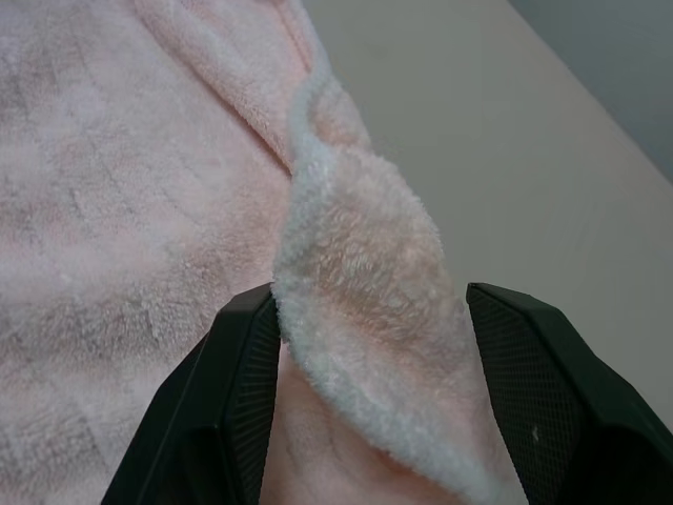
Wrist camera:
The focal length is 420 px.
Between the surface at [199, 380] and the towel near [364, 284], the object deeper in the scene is the towel near [364, 284].
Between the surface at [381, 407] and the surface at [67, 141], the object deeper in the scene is the surface at [67, 141].
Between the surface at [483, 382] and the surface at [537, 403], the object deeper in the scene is the surface at [483, 382].
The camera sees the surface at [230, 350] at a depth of 7 centimetres.
